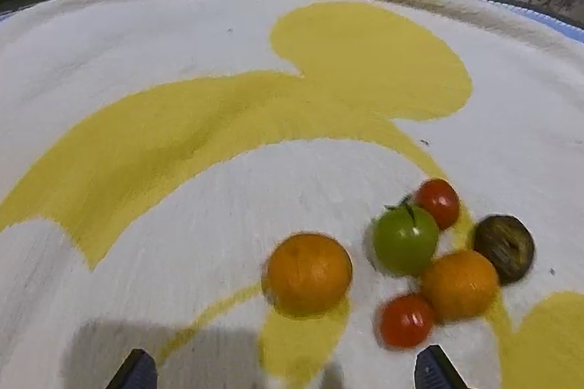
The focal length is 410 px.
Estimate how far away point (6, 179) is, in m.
0.20
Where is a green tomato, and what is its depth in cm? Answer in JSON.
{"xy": [406, 233], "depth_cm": 18.9}
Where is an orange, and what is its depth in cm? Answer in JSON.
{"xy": [309, 269], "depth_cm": 17.7}
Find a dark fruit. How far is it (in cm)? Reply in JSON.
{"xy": [501, 239], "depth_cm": 19.9}
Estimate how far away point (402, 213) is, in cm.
19.3
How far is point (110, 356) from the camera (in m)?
0.18
